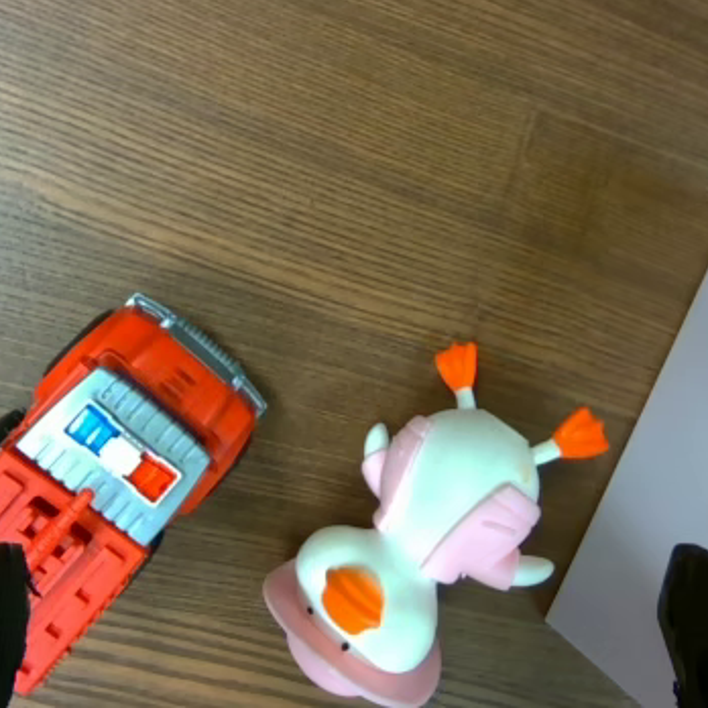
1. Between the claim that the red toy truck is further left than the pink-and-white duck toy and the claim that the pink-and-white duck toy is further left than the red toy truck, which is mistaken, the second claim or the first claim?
The second claim
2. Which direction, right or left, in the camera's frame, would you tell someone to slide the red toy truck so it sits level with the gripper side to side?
Right
